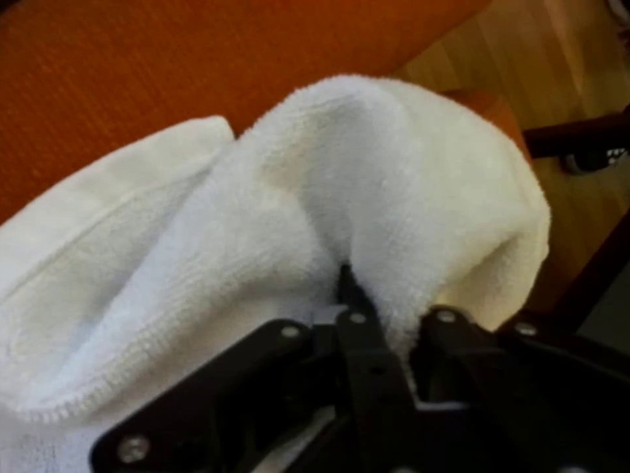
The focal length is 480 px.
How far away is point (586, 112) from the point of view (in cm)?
135.4

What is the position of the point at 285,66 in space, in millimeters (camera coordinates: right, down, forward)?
(-10, -57, 161)

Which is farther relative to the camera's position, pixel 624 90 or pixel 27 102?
pixel 624 90

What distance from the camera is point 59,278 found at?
133 mm

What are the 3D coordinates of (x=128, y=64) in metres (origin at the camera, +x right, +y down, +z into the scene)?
(-0.055, -0.051, 0.140)

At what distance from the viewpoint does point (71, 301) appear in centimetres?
13.6

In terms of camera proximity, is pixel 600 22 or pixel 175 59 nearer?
pixel 175 59

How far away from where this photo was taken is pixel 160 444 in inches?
3.28

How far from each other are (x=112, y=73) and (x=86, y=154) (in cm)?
2.5

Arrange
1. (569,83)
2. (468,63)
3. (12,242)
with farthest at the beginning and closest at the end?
(569,83)
(468,63)
(12,242)

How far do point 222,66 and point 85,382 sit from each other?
10.2 cm

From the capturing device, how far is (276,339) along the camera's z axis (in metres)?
0.116

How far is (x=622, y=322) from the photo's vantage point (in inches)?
26.03

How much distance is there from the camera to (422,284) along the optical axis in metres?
0.132

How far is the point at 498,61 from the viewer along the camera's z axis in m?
1.200

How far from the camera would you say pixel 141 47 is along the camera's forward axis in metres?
0.141

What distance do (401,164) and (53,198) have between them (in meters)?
0.098

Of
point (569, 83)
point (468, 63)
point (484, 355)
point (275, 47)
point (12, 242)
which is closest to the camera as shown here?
point (484, 355)

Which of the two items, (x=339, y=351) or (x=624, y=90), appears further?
(x=624, y=90)

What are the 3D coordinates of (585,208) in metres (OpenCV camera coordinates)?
(0.801, -0.083, 1.472)

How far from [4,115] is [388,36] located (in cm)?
12.9

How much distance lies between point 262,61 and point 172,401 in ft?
0.363

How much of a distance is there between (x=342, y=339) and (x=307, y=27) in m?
0.106
